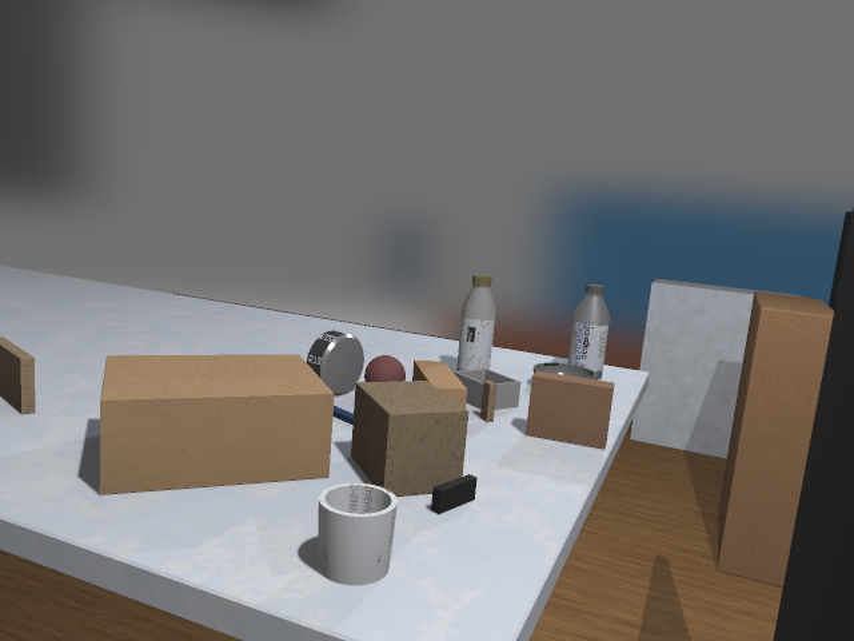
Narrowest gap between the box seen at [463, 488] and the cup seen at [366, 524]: 90 mm
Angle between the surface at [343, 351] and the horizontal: 90°
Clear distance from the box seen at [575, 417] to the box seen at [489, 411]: 47 mm
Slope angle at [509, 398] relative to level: 90°
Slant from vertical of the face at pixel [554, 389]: 0°
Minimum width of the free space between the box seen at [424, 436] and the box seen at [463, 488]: 12 mm
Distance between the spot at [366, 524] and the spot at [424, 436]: 169 mm
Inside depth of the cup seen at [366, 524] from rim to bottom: 50 mm
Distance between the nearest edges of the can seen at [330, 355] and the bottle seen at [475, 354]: 185 mm
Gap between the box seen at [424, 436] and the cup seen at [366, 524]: 95 mm
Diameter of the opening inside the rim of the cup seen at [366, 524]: 49 mm
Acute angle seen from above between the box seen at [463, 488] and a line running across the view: 47°
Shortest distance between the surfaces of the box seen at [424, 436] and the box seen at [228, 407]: 37 mm
